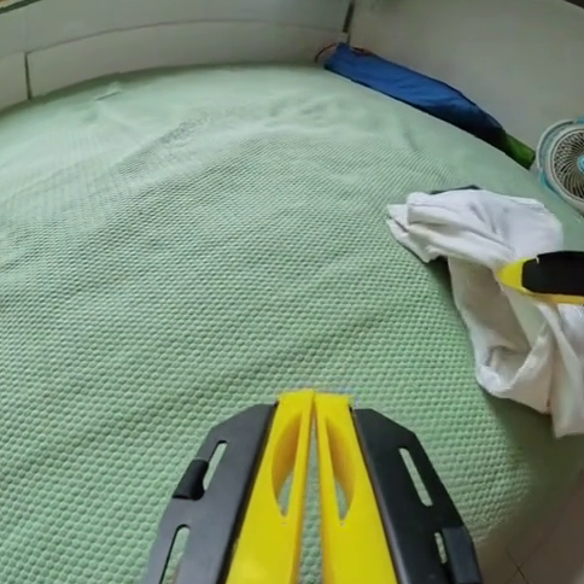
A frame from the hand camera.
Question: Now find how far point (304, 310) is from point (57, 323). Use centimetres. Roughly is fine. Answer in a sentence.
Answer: Going straight from point (57, 323) to point (304, 310) covers 26 centimetres.

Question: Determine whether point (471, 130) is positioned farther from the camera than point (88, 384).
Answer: Yes

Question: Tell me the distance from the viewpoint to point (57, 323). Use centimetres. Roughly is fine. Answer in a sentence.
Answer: Relative to the camera, point (57, 323) sits at a depth of 31 centimetres.

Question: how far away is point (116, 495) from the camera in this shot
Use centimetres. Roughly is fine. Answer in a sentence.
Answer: Point (116, 495) appears at a camera distance of 21 centimetres.

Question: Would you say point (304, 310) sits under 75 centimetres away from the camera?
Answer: Yes

